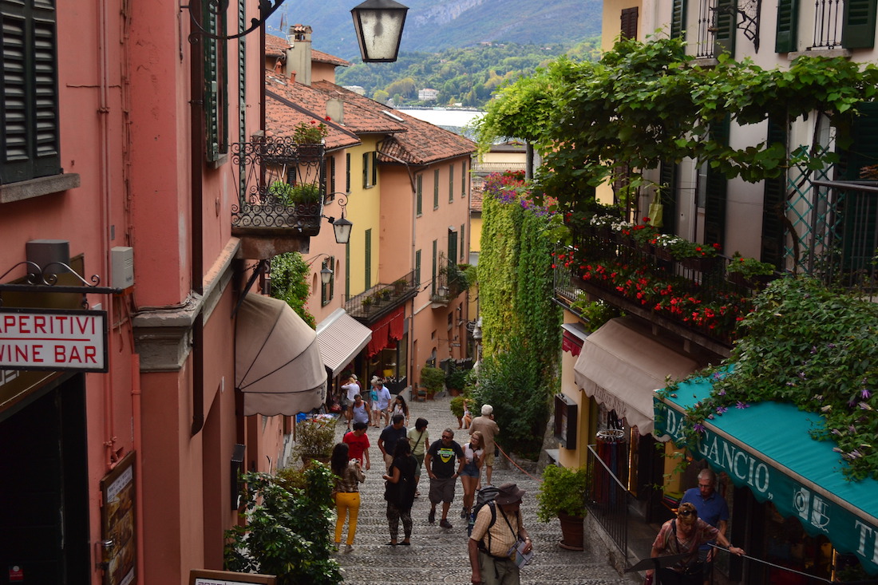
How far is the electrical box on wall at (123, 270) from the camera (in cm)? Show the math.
Edges: (122, 246), (122, 289)
Actual span ≈ 24.2 cm
Span in the image = 289 - 246 = 43 px
Focal length ≈ 1030 px
Depth = focal length * actual span / span in the image = 1030 * 24.2 / 43 = 579.7 cm
